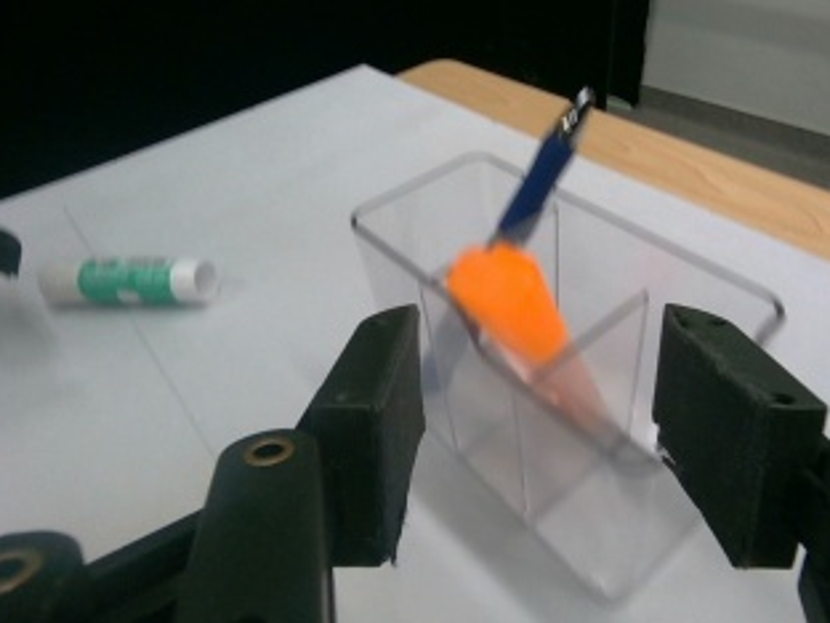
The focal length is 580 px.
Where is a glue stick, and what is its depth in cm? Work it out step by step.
Location: (115, 280)
Edge pixels: (41, 282), (216, 282)
Span in pixels = 216 - 41 = 175 px
Actual span ≈ 9.7 cm
Depth = focal length × actual span / span in pixels = 580 × 9.7 / 175 = 32.1 cm
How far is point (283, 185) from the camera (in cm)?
42.4
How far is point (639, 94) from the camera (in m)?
1.824
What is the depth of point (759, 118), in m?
1.588
